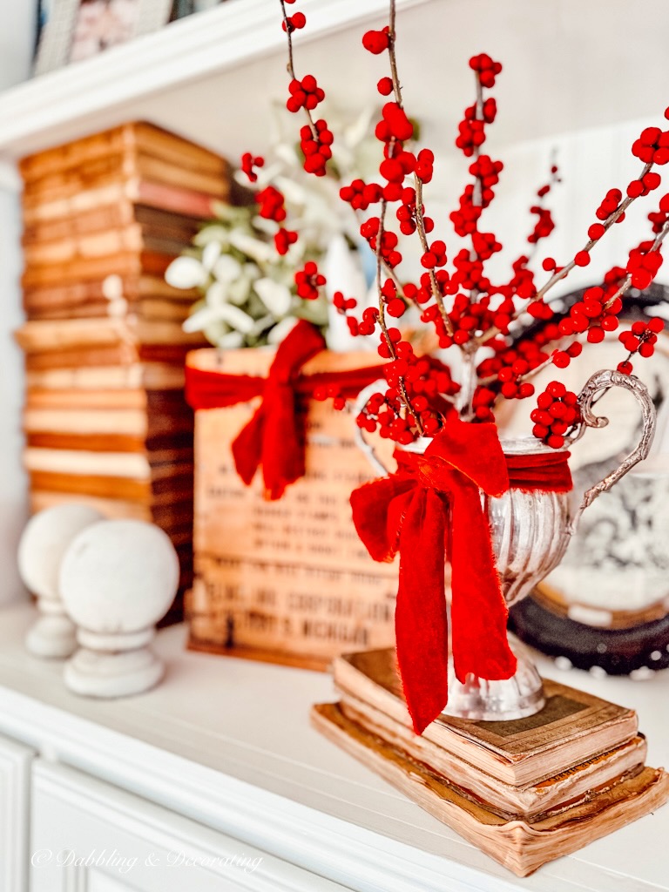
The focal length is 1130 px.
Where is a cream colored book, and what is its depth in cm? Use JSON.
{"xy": [498, 740], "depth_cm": 66.9}
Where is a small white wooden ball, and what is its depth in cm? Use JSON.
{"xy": [118, 577], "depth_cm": 84.8}
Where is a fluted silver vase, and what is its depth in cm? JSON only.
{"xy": [532, 547], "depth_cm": 69.5}
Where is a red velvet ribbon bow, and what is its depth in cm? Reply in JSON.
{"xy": [422, 540], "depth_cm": 66.9}
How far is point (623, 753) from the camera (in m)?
0.689
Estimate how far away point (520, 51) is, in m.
0.835
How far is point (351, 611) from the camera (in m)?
0.887
